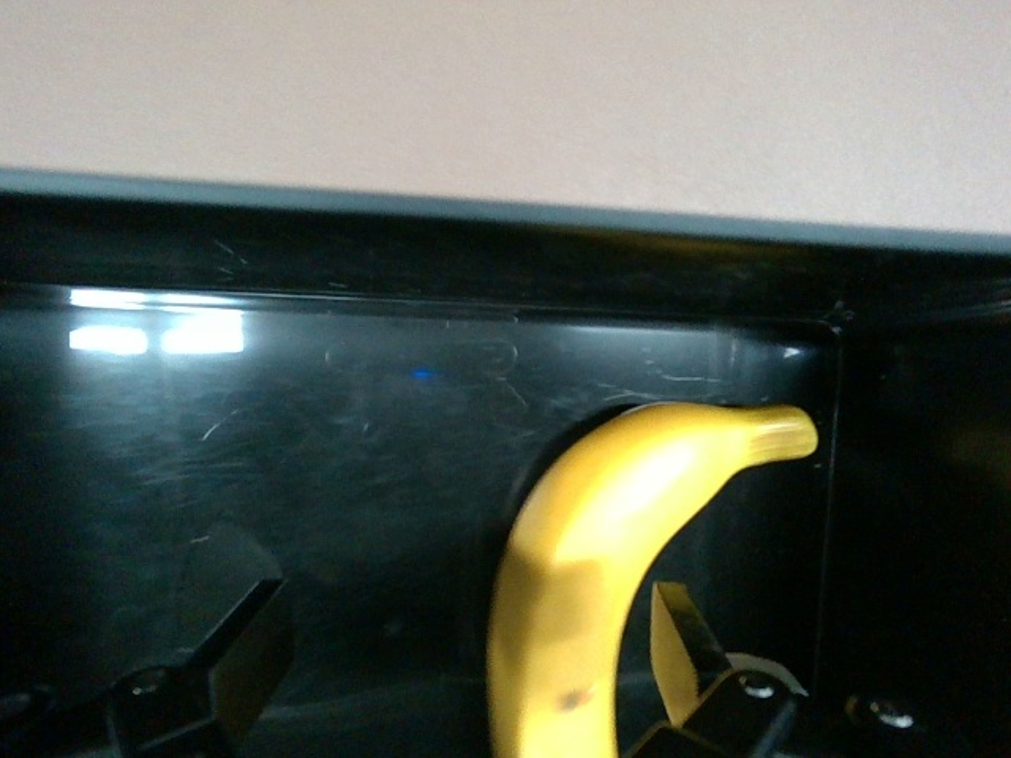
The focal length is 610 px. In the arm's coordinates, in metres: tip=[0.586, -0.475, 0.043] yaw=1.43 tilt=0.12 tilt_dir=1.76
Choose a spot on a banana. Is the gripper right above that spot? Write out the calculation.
Banana: at (605, 509)
Spot straight below the gripper: (466, 568)
Offset right in the image ≈ 0.038 m
Offset up in the image ≈ 0.027 m
Image right, in the arm's axes = (cos(yaw), sin(yaw)) = (cos(1.43), sin(1.43)) = (0.140, 0.990)
Image up, in the arm's axes = (-sin(yaw), cos(yaw)) = (-0.990, 0.140)
Move = offset right × image right + offset up × image up = 0.038 × (0.140, 0.990) + 0.027 × (-0.990, 0.140) = (-0.021, 0.041) m
New position = tip + move = (0.586, -0.475) + (-0.021, 0.041) = (0.565, -0.434) m
Length of the move = √((-0.021)² + 0.041²) = 0.046 m
Lined up (within 0.02 m)? 0.046 ≥ 0.02, so no
